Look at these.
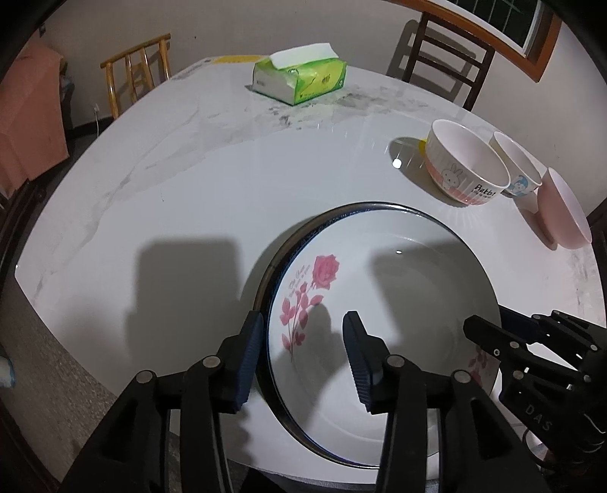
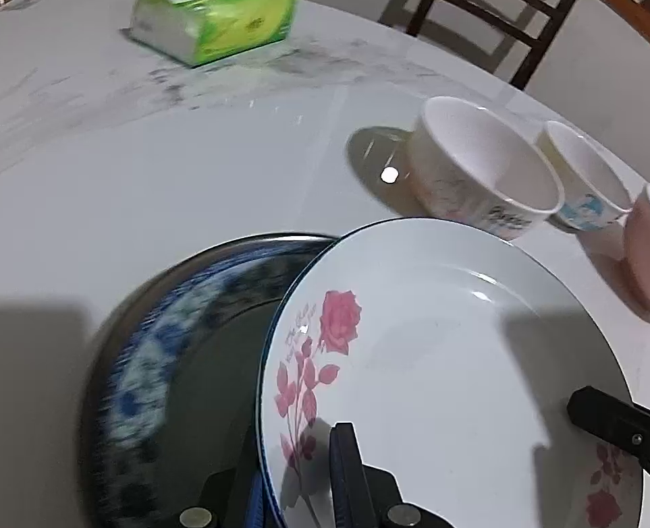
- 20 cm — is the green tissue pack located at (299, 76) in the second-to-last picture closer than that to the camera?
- No
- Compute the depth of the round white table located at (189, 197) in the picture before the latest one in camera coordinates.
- The estimated depth of the round white table located at (189, 197) in the picture before the latest one from the camera is 20.7 cm.
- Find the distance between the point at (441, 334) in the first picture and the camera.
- The camera sees the point at (441, 334) in the first picture at a depth of 15.4 cm.
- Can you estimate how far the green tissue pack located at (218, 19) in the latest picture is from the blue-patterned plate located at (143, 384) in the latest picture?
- The distance from the blue-patterned plate located at (143, 384) in the latest picture to the green tissue pack located at (218, 19) in the latest picture is 30.2 cm.
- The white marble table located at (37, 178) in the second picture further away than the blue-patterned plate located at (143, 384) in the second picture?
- Yes
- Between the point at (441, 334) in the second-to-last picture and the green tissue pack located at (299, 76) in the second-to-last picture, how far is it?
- The 3D distance between the green tissue pack located at (299, 76) in the second-to-last picture and the point at (441, 334) in the second-to-last picture comes to 35.2 cm.
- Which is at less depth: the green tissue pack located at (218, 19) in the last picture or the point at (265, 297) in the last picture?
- Of the green tissue pack located at (218, 19) in the last picture and the point at (265, 297) in the last picture, the lower depth value goes to the point at (265, 297) in the last picture.
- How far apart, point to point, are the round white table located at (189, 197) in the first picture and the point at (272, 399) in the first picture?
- The vector from the round white table located at (189, 197) in the first picture to the point at (272, 399) in the first picture has a length of 19.4 cm.
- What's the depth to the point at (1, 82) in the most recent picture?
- The point at (1, 82) in the most recent picture sits 26.2 cm from the camera.
